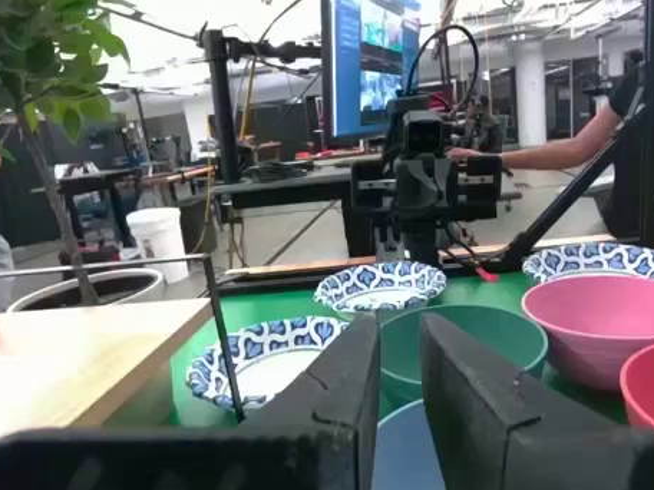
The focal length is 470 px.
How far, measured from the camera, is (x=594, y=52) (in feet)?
13.862

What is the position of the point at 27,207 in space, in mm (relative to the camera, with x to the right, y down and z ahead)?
(-3247, -413, 5252)

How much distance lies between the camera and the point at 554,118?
4443 millimetres

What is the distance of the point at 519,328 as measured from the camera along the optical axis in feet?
1.308

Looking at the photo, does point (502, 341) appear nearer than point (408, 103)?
Yes

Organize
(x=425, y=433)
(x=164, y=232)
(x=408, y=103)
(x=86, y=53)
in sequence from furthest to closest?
1. (x=164, y=232)
2. (x=408, y=103)
3. (x=86, y=53)
4. (x=425, y=433)

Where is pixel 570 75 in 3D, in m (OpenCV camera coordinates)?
(2.331, -1.630, 4.305)

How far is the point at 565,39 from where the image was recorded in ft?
13.891

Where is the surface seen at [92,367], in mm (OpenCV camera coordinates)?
(-126, 66, 257)

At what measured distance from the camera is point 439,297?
0.665 m

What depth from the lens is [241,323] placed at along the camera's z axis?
68.1 cm

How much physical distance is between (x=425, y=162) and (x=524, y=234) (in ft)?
0.900

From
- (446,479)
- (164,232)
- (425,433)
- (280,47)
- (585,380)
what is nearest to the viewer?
(446,479)

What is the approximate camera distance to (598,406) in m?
0.378

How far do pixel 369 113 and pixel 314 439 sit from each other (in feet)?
3.960

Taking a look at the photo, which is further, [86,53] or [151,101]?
[151,101]

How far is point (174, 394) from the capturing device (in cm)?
51.0

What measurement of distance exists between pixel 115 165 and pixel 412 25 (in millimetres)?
4242

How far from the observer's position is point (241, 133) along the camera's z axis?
4.465 feet

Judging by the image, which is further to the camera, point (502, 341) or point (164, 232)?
point (164, 232)

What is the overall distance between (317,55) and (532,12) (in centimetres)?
384.5

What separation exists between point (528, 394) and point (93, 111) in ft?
1.589

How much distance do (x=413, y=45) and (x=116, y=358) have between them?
141.2 cm
